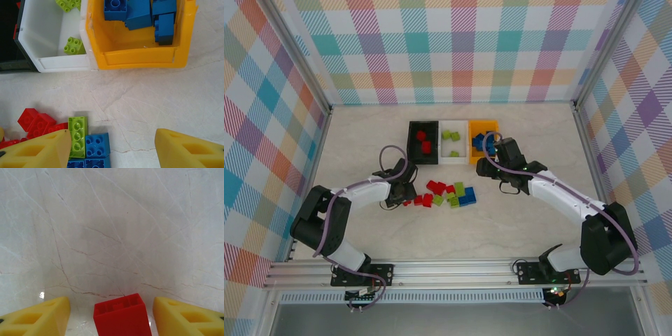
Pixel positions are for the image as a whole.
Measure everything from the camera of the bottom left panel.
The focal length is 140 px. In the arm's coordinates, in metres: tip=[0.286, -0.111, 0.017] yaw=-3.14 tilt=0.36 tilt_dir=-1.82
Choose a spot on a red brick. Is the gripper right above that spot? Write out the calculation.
Red brick: pixel (122, 317)
Going straight down, the gripper lands at: (111, 304)
Gap right in the picture ≈ 0.004 m
Gap up in the picture ≈ 0.001 m
Picture right, in the arm's axes = (cos(yaw), sin(yaw)) = (cos(-3.14), sin(-3.14)) = (-1.000, -0.002)
Picture up, in the arm's axes = (-sin(yaw), cos(yaw)) = (0.002, -1.000)
Move = gap right × picture right + gap up × picture up = 0.004 × (-1.000, -0.002) + 0.001 × (0.002, -1.000) = (-0.004, -0.001) m
New position = tip + move = (0.286, -0.111) + (-0.004, -0.001) = (0.282, -0.112) m
Distance to move = √((-0.004)² + (-0.001)²) = 0.004 m
Lined up (within 0.02 m)? 0.004 < 0.02, so yes
